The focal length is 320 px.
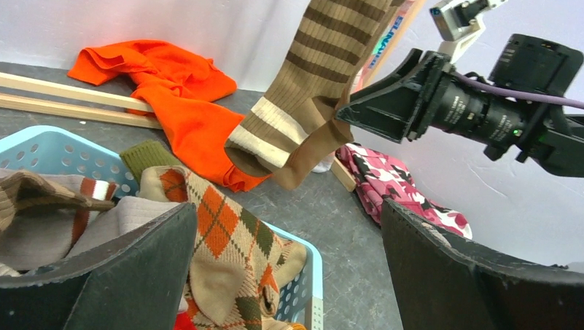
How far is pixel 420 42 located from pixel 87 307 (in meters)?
0.881

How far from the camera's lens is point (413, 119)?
34.4 centimetres

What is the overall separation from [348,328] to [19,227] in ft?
1.111

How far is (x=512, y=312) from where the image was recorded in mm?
60

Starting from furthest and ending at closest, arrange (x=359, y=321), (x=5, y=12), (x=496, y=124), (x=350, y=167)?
(x=350, y=167) → (x=5, y=12) → (x=359, y=321) → (x=496, y=124)

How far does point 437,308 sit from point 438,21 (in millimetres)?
329

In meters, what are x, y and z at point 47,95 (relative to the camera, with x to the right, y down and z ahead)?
(-0.316, -0.090, 0.405)

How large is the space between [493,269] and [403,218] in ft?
0.159

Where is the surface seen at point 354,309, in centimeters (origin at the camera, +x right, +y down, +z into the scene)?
(8.1, 18.8, 40.4)

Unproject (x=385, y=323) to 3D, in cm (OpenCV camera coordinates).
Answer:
(12.3, 20.9, 40.9)

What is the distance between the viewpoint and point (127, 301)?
0.278ft

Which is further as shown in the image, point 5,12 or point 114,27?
point 114,27

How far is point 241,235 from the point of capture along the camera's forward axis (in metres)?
0.239

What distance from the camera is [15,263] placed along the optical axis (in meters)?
0.213

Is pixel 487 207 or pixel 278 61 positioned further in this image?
pixel 278 61

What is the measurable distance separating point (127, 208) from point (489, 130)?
1.181 ft

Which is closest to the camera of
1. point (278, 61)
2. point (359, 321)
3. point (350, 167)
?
point (359, 321)

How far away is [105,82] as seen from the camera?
0.536 metres

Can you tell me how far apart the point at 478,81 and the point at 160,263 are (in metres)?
0.358

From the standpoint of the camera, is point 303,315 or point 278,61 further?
point 278,61

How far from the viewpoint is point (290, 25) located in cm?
83.7

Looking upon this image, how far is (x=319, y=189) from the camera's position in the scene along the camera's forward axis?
1.988 ft

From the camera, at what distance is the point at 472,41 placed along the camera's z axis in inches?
13.19
